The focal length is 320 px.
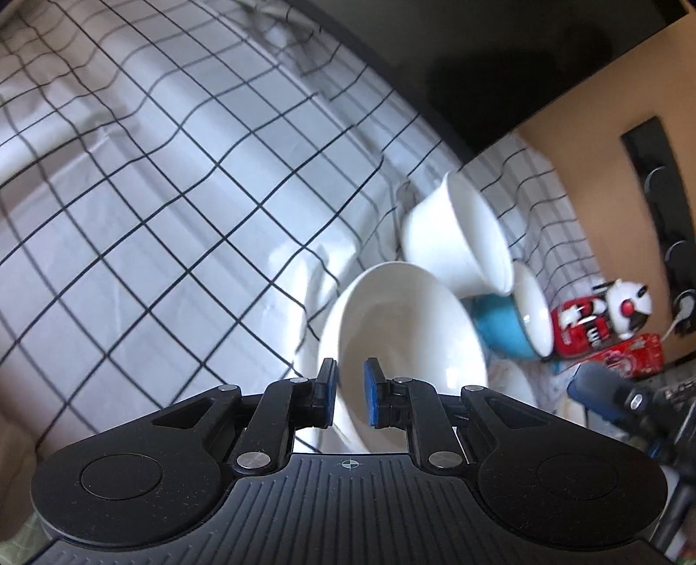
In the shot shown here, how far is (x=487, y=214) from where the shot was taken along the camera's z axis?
1.312 ft

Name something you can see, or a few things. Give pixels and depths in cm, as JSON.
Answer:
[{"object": "plain white bowl", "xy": [409, 330], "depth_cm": 27.6}, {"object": "tablecloth", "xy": [174, 196], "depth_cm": 22.1}, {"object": "taller white bowl", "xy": [457, 235], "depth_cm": 30.3}, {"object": "blue bowl", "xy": [505, 330], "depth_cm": 35.7}]

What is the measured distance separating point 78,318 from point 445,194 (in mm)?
336

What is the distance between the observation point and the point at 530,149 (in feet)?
1.327

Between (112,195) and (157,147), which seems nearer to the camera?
(112,195)

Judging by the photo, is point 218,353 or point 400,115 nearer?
point 218,353

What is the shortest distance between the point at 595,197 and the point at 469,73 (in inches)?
12.07

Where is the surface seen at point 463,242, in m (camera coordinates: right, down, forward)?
(0.111, -0.042, 0.301)

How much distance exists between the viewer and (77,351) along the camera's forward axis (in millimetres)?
141

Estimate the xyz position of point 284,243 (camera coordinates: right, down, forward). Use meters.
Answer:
(-0.054, -0.035, 0.263)

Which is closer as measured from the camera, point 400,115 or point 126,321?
point 126,321

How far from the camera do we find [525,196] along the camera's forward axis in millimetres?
449

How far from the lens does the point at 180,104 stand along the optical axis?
21.9 centimetres

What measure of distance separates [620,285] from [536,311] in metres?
0.189

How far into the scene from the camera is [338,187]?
0.942ft

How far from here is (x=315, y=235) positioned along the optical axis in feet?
0.879

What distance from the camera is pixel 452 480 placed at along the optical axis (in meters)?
0.053

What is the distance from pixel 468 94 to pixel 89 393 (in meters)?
0.429
